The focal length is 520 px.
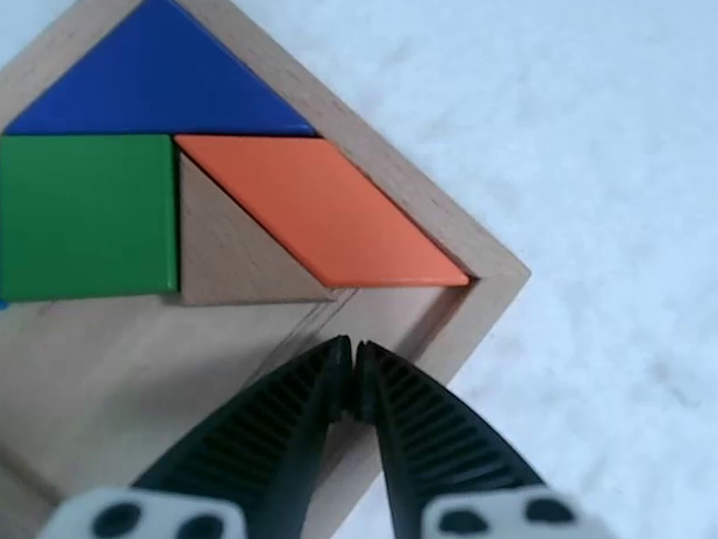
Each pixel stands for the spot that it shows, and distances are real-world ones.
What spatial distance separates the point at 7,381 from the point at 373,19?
0.383 ft

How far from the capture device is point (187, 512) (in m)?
0.07

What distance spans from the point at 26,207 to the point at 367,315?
2.96 inches

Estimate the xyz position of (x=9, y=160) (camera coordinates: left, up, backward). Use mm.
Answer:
(72, 22, -110)

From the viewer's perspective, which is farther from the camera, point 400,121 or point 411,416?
point 400,121

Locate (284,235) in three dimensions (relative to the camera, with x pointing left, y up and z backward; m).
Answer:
(0.017, 0.008, -0.116)

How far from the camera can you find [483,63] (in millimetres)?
133

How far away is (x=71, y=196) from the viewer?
111 mm

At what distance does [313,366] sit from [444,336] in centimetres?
3.1

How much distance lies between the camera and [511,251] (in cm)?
12.3

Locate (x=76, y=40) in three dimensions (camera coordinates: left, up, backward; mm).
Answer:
(61, 49, -115)

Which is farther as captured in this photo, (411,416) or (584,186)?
(584,186)

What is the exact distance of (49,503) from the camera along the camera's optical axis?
11.1 cm

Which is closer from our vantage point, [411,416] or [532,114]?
[411,416]

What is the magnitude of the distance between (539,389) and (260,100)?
9.5cm

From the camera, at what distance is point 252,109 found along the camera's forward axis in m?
0.12

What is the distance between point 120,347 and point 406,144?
0.08 metres

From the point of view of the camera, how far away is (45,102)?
0.11m

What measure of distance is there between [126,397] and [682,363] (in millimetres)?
135

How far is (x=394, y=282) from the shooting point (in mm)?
119

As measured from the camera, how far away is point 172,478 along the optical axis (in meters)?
0.08
